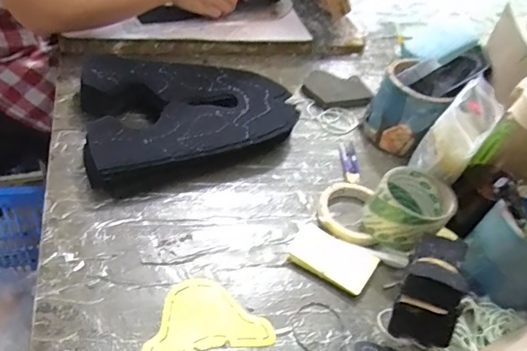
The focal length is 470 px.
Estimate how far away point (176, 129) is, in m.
0.658
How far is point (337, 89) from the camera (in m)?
0.775
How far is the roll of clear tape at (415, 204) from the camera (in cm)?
57.4
